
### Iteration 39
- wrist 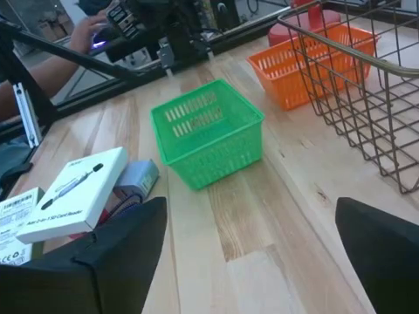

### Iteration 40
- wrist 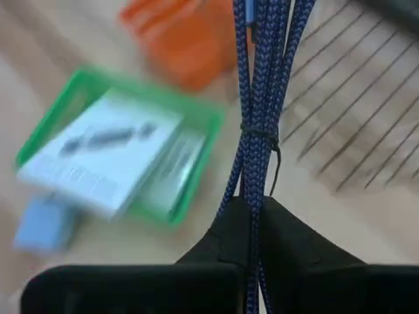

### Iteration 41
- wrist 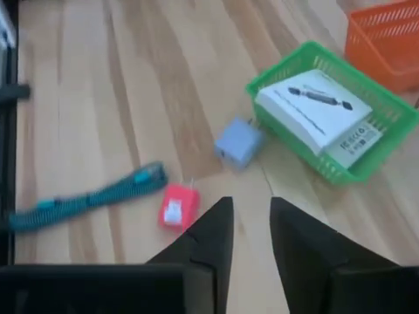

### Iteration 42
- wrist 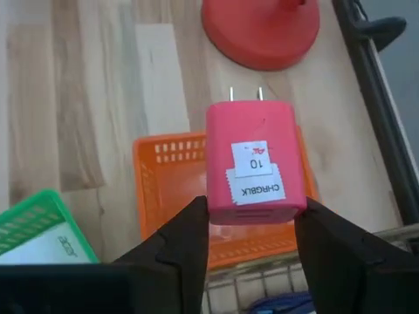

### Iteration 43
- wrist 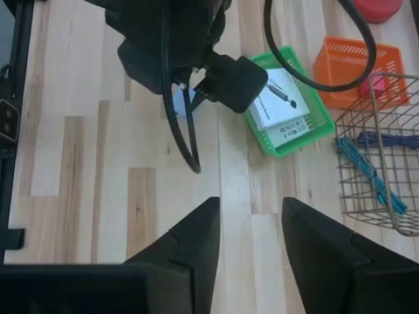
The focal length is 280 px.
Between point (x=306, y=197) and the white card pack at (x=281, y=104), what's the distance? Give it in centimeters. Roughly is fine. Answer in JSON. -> {"result_cm": 16}
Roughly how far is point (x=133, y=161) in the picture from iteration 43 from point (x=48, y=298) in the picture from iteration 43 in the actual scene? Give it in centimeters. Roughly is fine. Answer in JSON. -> {"result_cm": 38}
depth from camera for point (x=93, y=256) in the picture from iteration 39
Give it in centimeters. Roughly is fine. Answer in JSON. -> {"result_cm": 6}
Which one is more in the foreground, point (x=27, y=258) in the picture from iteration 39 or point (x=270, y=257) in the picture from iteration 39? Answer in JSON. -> {"result": "point (x=270, y=257) in the picture from iteration 39"}
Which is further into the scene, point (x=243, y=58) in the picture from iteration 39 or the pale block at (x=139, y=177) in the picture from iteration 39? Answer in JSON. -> {"result": "point (x=243, y=58) in the picture from iteration 39"}
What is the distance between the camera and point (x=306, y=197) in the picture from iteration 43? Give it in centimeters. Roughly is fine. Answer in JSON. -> {"result_cm": 44}
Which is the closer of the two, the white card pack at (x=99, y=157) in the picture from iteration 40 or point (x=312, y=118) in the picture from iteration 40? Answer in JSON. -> {"result": "white card pack at (x=99, y=157) in the picture from iteration 40"}
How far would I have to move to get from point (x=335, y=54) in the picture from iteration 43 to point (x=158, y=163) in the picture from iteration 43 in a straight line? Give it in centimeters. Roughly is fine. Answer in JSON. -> {"result_cm": 37}
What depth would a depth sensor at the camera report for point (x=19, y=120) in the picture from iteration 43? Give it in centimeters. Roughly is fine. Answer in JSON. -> {"result_cm": 39}
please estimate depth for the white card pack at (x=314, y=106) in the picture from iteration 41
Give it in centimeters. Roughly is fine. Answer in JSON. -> {"result_cm": 28}
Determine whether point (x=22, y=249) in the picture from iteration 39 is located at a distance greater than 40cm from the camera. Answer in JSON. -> {"result": false}
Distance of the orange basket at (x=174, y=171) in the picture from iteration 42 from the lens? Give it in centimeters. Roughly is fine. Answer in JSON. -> {"result_cm": 29}
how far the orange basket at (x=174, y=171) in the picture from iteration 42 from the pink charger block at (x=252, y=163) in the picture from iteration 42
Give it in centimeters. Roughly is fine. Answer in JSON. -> {"result_cm": 20}
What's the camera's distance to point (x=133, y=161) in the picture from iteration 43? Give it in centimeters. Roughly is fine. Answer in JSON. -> {"result_cm": 41}
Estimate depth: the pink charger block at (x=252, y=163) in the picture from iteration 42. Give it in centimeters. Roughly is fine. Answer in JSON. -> {"result_cm": 9}
